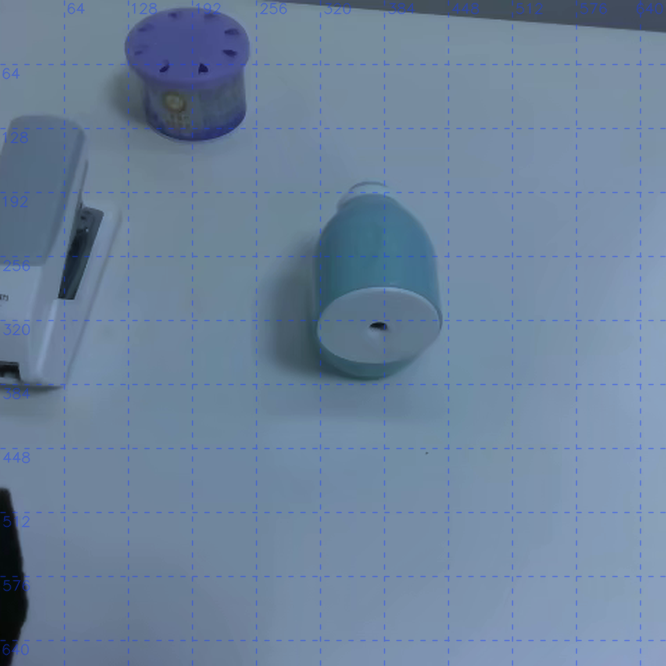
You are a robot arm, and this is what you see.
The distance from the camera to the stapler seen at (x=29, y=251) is 0.41 meters.
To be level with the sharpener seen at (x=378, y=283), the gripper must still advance 0.26 meters.
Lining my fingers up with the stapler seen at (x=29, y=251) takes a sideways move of 0.15 meters left.
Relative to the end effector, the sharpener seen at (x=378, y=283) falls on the right.
